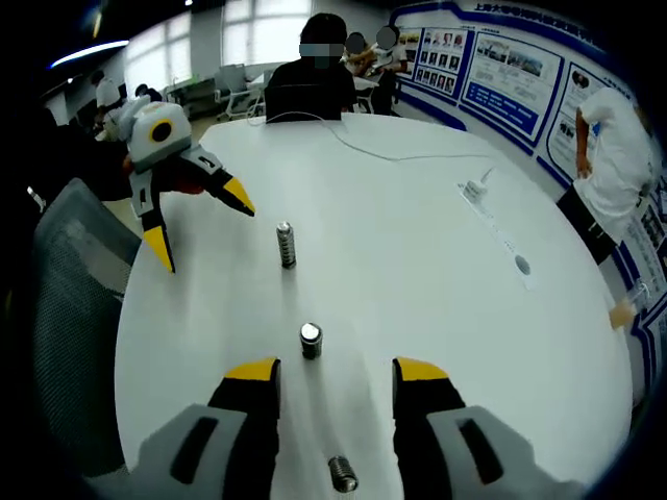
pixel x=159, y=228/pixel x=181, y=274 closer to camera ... Pixel x=159, y=228
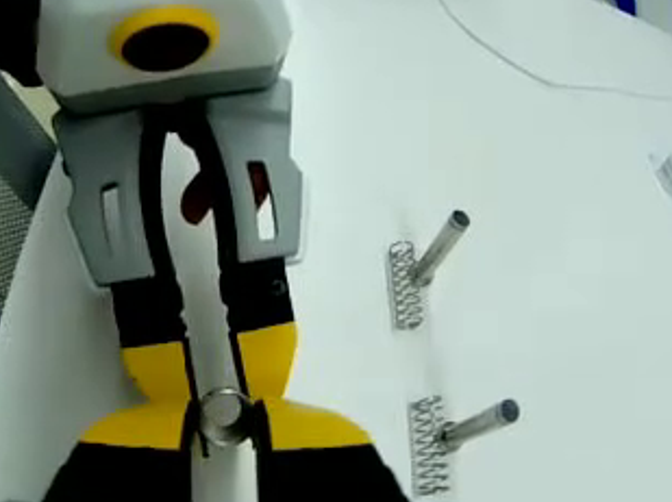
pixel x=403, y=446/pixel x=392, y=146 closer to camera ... Pixel x=403, y=446
